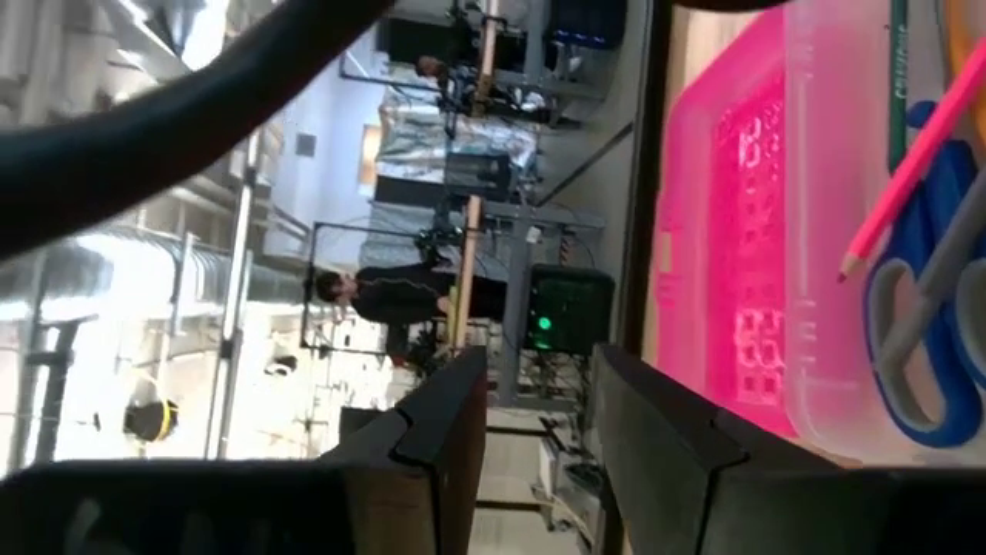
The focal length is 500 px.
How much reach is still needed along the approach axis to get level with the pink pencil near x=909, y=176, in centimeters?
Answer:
8.2 cm
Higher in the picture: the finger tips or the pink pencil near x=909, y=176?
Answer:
the pink pencil near x=909, y=176
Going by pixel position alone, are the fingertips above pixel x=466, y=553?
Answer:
yes
